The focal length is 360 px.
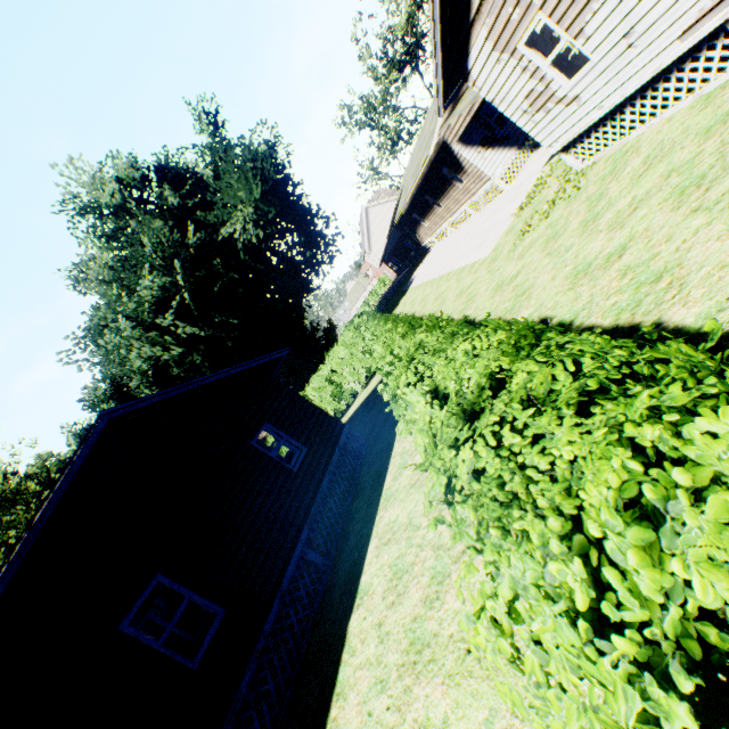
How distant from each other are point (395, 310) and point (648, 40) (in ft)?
86.9

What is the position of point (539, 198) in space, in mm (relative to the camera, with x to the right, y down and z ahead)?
(6262, -5936, 13055)

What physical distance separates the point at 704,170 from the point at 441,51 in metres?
7.12

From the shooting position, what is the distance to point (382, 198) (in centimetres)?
6175

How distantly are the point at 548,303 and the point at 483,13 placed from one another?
22.6 ft

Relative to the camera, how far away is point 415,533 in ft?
22.3

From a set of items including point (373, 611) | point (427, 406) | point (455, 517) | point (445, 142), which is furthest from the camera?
point (445, 142)

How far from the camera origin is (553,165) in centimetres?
1416

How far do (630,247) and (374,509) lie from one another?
25.4 ft

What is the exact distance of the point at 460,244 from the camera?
22703mm

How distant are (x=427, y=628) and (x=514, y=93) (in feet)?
40.5

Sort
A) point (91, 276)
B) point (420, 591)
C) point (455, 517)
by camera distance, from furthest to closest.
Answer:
1. point (91, 276)
2. point (420, 591)
3. point (455, 517)

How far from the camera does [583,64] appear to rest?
34.2ft

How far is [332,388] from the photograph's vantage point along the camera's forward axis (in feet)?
71.2

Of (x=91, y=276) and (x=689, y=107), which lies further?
(x=91, y=276)

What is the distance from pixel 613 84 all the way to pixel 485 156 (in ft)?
39.1

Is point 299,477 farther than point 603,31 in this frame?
Yes

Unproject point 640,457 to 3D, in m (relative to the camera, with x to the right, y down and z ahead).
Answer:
(1.16, 0.39, 1.53)

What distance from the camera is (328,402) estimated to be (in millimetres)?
22078

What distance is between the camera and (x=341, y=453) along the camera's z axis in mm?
12633

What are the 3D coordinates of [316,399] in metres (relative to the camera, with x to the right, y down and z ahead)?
(-2.93, 2.10, 22.05)

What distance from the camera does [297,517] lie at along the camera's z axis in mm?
9922

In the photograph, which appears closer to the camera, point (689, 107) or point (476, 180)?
point (689, 107)
